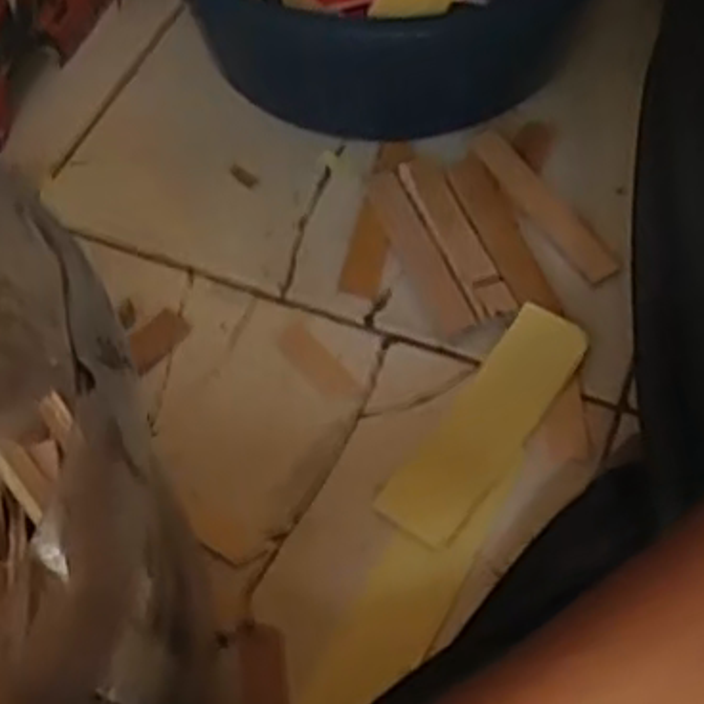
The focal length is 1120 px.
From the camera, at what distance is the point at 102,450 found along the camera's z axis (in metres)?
0.306

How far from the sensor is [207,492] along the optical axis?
23.72 inches

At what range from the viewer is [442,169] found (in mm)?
721

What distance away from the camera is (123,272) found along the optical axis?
686 millimetres

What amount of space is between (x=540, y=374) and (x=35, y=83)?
41.1 centimetres

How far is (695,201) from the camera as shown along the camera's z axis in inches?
20.98

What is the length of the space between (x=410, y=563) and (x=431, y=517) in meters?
0.029

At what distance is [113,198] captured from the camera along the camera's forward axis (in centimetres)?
71.7

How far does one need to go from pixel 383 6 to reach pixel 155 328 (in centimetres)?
25.3

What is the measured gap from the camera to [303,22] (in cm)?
61.2

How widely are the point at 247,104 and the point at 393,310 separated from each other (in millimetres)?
204

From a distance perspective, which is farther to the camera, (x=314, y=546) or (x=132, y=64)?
(x=132, y=64)

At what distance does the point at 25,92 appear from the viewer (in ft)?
2.498

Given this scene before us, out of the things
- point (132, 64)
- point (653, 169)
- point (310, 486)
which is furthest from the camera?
point (132, 64)

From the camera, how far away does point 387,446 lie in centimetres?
62.9

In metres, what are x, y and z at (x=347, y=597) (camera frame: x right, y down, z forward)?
(-0.003, 0.123, 0.569)

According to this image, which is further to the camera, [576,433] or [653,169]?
[576,433]

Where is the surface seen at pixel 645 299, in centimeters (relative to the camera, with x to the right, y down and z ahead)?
(14.7, -2.7, 56.3)

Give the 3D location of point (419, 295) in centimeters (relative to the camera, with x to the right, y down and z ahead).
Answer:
(4.1, -3.4, 66.8)

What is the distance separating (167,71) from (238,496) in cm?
33.7

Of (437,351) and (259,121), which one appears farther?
(259,121)

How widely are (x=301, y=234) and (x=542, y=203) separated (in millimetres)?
156

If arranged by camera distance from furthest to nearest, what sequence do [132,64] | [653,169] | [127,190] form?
[132,64], [127,190], [653,169]
